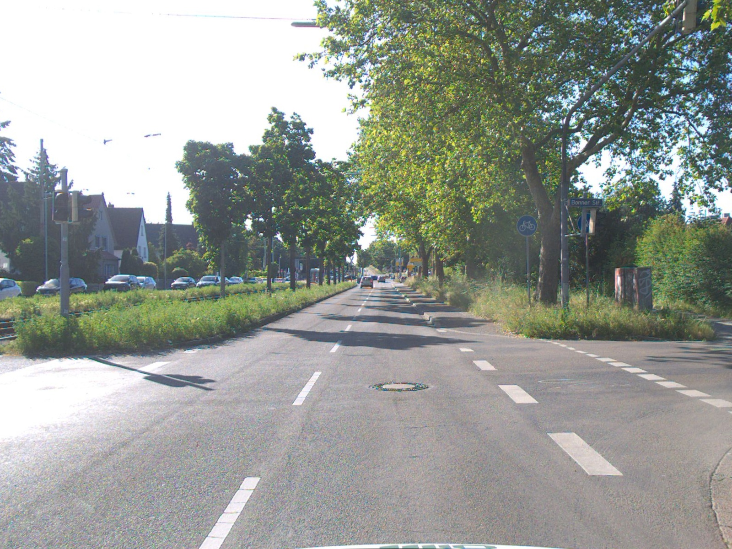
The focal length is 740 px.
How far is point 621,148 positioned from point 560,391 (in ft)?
56.2

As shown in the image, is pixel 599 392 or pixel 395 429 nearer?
pixel 395 429

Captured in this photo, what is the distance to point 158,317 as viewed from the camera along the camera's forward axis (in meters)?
16.5

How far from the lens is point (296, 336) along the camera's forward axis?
1851 centimetres

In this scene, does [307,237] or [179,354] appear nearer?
[179,354]

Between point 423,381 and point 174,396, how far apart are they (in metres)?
3.37

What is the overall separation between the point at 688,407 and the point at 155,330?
35.3 ft

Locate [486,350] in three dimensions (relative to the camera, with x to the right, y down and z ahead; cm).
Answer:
(236, 143, 1446)

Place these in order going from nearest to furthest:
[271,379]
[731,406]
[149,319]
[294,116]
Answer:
[731,406]
[271,379]
[149,319]
[294,116]

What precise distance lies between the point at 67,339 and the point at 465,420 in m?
9.39

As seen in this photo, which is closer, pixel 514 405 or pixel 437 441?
pixel 437 441

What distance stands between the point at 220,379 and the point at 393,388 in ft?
8.75

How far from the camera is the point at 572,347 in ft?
48.2

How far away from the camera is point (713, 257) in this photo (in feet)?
70.8

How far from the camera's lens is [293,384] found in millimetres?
10231

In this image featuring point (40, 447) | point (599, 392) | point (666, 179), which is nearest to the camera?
point (40, 447)

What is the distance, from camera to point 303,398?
353 inches

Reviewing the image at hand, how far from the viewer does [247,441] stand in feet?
21.9

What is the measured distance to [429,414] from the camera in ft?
26.0

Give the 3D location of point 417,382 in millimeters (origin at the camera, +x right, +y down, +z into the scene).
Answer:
(714, 1437, 10320)

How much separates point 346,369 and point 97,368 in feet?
13.0

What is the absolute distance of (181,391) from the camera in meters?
9.58

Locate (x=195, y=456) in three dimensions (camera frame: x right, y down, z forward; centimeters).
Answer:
(-142, 144, 622)
